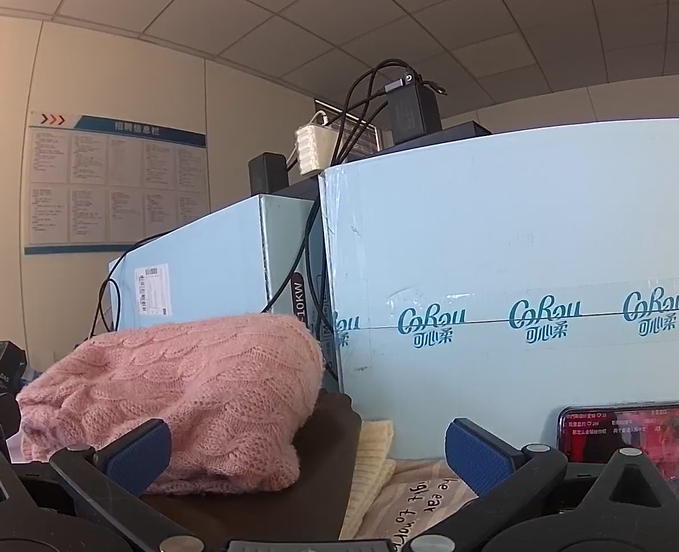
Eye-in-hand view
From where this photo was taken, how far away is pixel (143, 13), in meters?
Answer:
1.96
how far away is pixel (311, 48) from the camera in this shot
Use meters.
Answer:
2.73
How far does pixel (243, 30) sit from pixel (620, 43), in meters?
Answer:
2.80
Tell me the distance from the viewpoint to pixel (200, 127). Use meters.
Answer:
2.55
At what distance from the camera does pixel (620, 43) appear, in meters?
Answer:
2.42
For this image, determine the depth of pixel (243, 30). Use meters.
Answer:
2.38
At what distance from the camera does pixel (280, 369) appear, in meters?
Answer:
0.24
